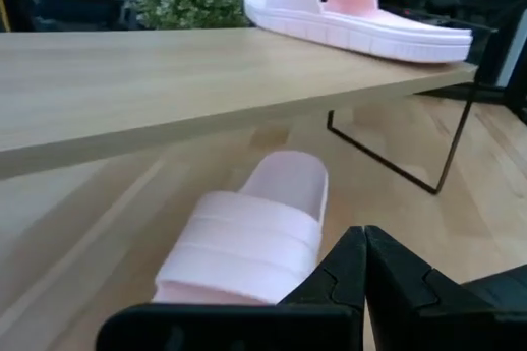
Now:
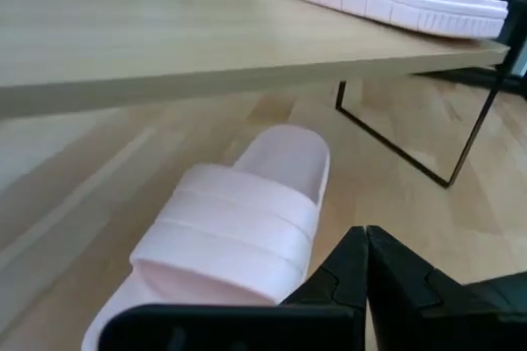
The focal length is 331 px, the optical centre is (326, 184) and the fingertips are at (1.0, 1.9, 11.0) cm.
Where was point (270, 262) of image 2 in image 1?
[281, 275]
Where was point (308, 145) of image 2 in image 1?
[306, 168]
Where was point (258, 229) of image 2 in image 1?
[269, 246]
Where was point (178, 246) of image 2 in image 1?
[199, 266]
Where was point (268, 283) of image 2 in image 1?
[277, 292]
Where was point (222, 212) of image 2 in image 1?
[235, 233]
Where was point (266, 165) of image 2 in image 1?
[269, 189]
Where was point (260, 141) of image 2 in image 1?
[262, 167]
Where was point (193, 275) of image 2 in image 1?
[215, 291]
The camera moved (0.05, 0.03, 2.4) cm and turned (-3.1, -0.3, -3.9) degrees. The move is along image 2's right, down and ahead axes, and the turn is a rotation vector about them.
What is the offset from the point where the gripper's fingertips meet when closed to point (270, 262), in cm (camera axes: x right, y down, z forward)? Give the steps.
Same point in image 1: (281, 275)
Lens distortion: small
With the camera's turn undone = (281, 275) rotated by (3.1, 0.3, 3.9) degrees = (278, 253)
Shift in y = 253 - 262 = -9 px, too small to triangulate
Estimated depth ≈ 18.0 cm
Right of the camera = (x - centre x) × depth / focal length = (270 - 326) × 18.0 / 331 = -3.0 cm
Down from the camera = (y - centre y) × depth / focal length = (262 - 184) × 18.0 / 331 = 4.2 cm
From the fingertips = (right, down, depth) - fingertips = (-3.0, 4.2, 18.0) - (1.0, 1.9, 11.0) = (-4.0, 2.3, 7.0) cm
Between the fingers? no
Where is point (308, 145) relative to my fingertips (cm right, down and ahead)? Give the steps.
Same point in image 1: (306, 168)
Lens distortion: small
With the camera's turn undone = (306, 168) rotated by (3.1, 0.3, 3.9) degrees = (309, 149)
Shift in y = 149 - 145 = 4 px, too small to triangulate
Estimated depth ≈ 30.5 cm
Right of the camera = (x - centre x) × depth / focal length = (308 - 326) × 30.5 / 331 = -1.7 cm
Down from the camera = (y - centre y) × depth / focal length = (145 - 184) × 30.5 / 331 = -3.6 cm
From the fingertips = (right, down, depth) - fingertips = (-1.7, -3.6, 30.5) - (1.0, 1.9, 11.0) = (-2.7, -5.5, 19.5) cm
Between the fingers? no
